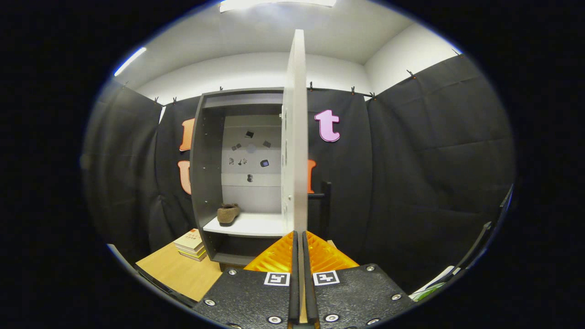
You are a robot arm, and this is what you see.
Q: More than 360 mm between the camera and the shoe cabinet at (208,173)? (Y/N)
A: Y
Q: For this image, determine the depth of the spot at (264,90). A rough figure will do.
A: 49 cm
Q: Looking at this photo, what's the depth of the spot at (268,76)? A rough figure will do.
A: 111 cm
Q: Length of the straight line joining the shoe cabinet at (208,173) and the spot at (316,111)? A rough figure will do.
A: 83 cm
